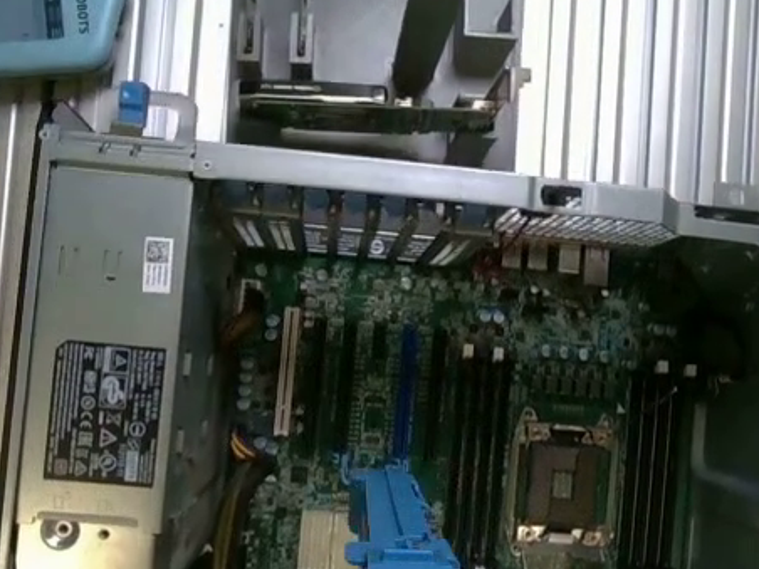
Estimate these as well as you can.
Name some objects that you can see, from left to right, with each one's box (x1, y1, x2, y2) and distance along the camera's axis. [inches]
1. grey metal bracket: [40, 124, 195, 175]; 11.9 in
2. grey metal bracket: [237, 12, 264, 81]; 17.8 in

